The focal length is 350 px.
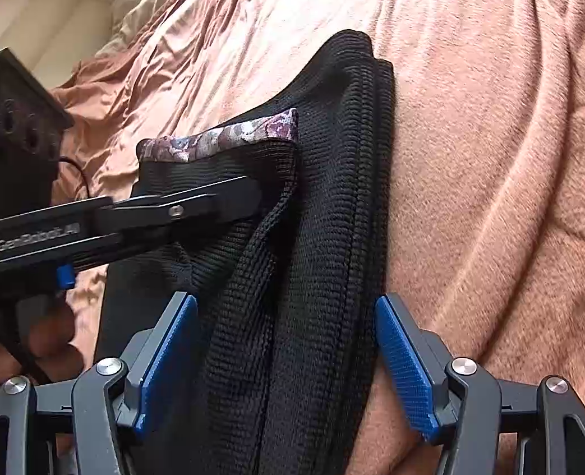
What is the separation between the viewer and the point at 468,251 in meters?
0.107

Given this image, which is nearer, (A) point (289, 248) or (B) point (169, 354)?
(B) point (169, 354)

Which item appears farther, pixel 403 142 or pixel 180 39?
pixel 180 39

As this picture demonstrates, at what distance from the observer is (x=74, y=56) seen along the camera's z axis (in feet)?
3.594

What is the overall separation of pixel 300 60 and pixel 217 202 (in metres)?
0.134

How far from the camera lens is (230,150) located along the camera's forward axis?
185 mm

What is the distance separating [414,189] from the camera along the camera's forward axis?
0.131 m

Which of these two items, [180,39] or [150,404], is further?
[180,39]

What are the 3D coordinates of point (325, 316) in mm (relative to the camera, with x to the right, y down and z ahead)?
(12, 28, 120)

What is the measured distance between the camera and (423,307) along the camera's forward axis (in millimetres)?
115

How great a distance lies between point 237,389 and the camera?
0.430 feet

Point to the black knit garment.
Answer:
(323, 224)

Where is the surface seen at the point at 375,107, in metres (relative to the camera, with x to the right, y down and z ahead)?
(0.037, -0.057, 0.144)

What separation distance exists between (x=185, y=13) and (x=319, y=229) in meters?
0.593

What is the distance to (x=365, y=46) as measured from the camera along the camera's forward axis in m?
0.149

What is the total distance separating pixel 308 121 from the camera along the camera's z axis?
0.164 meters

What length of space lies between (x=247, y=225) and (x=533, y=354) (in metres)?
0.127

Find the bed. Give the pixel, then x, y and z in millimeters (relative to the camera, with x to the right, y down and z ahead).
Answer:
[542,56], at (99, -69, 97)
